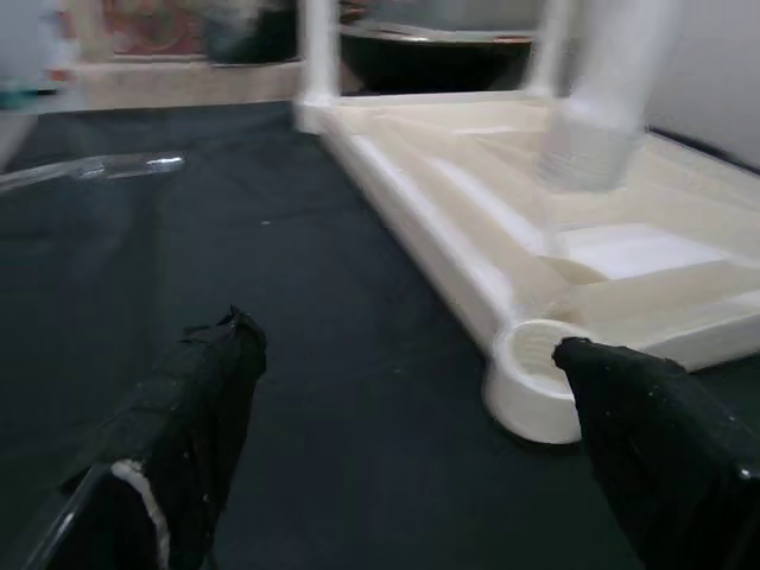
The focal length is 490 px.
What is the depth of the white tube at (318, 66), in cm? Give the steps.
True size ~ 4.4 cm
Edges: (302, 66), (338, 67)
Size in the image = sqrt((338 - 302)**2 + (67 - 66)**2) = 36 px
Depth = focal length * true size / size in the image = 490 * 4.4 / 36 = 59.9 cm
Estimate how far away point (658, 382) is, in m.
0.076
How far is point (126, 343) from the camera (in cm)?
29.3
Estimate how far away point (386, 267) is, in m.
0.373
